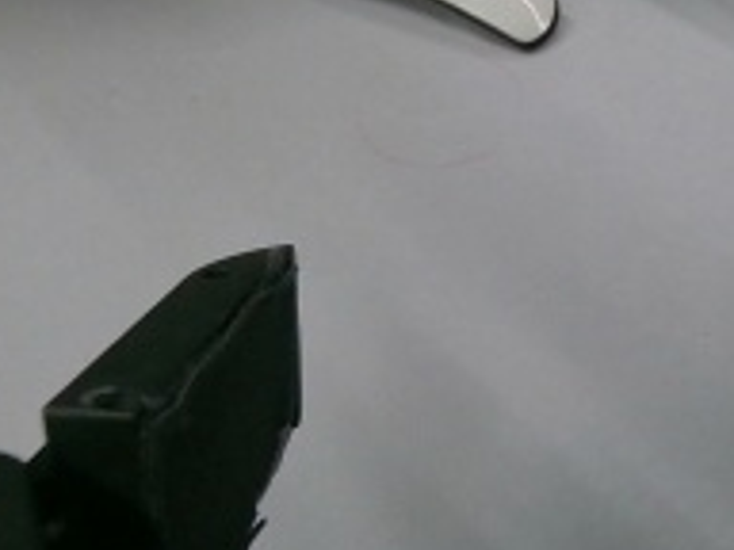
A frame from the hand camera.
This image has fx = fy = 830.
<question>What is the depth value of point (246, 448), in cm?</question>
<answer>Around 8.2 cm.</answer>
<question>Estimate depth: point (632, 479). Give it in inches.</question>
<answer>Around 5.2 in.</answer>
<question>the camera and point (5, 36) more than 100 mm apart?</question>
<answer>Yes.</answer>
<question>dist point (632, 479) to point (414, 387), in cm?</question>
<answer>Around 4.1 cm.</answer>
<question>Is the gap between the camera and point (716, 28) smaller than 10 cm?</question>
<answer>No.</answer>
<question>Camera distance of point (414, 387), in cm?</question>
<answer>Around 15.2 cm.</answer>
